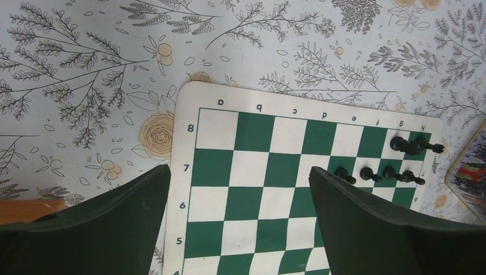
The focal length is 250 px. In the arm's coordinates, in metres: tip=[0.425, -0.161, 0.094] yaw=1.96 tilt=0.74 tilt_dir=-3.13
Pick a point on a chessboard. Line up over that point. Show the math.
Chessboard: at (254, 136)
Where the gripper would land: (212, 143)
Gap right in the picture ≈ 0.041 m
Gap up in the picture ≈ 0.005 m
Picture right, in the arm's axes = (cos(yaw), sin(yaw)) = (cos(1.96), sin(1.96)) = (-0.379, 0.925)
Picture up, in the arm's axes = (-sin(yaw), cos(yaw)) = (-0.925, -0.379)
Move = gap right × picture right + gap up × picture up = 0.041 × (-0.379, 0.925) + 0.005 × (-0.925, -0.379) = (-0.020, 0.036) m
Goal = tip + move = (0.425, -0.161) + (-0.020, 0.036) = (0.405, -0.125) m
Distance to move = √((-0.020)² + 0.036²) = 0.041 m
Lined up before the move (within 0.02 m)? 0.041 ≥ 0.02, so no
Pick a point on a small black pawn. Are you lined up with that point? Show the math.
Small black pawn: at (390, 174)
Where the gripper would land: (212, 143)
Gap right in the picture ≈ 0.216 m
Gap up in the picture ≈ -0.051 m
Picture right, in the arm's axes = (cos(yaw), sin(yaw)) = (cos(1.96), sin(1.96)) = (-0.379, 0.925)
Picture up, in the arm's axes = (-sin(yaw), cos(yaw)) = (-0.925, -0.379)
Move = gap right × picture right + gap up × picture up = 0.216 × (-0.379, 0.925) + (-0.051) × (-0.925, -0.379) = (-0.035, 0.219) m
Goal = tip + move = (0.425, -0.161) + (-0.035, 0.219) = (0.390, 0.058) m
Distance to move = √((-0.035)² + 0.219²) = 0.222 m
Lined up (within 0.02 m)? 0.222 ≥ 0.02, so no
